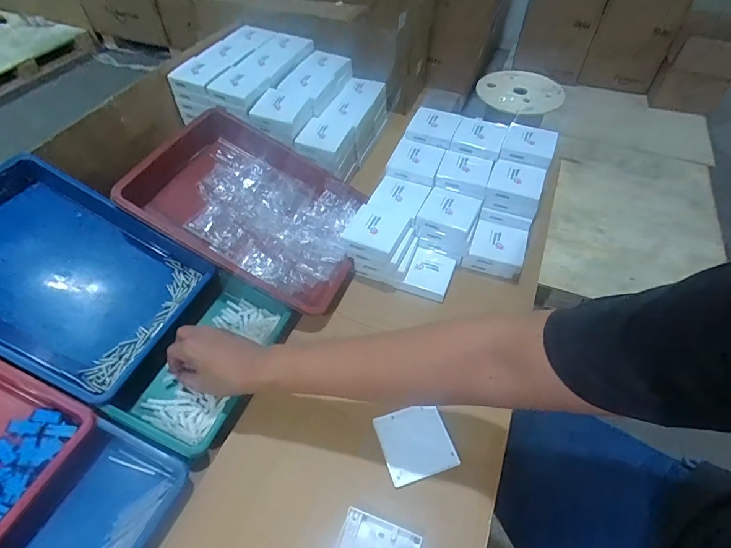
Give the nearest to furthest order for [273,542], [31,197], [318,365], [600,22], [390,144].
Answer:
[318,365], [273,542], [31,197], [390,144], [600,22]

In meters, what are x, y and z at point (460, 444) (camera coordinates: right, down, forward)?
(0.121, 0.217, 0.524)

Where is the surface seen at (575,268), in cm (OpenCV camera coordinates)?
(77.7, -2.2, 151.6)

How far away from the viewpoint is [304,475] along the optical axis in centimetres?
54.1

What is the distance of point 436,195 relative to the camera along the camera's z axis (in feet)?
2.281

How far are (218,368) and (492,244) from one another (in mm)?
468

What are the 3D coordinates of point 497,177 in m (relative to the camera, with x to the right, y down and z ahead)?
(0.227, -0.166, 0.706)

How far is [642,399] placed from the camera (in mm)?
285

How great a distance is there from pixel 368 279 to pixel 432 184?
197 mm

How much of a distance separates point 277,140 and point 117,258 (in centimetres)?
33.5

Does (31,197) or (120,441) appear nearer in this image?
(120,441)

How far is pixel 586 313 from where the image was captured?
1.070 feet

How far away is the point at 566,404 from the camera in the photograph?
0.352 m

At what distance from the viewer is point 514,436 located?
565mm

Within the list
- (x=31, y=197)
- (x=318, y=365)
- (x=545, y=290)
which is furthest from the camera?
(x=545, y=290)

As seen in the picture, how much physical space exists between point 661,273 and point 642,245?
138mm

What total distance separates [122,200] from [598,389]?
0.602 m

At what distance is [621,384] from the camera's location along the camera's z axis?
11.43 inches

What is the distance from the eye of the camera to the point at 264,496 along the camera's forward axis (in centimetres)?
52.5

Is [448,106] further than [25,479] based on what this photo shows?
Yes

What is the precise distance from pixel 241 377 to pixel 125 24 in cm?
261.9

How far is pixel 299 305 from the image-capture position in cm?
60.7

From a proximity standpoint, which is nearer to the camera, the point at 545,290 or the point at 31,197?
the point at 31,197
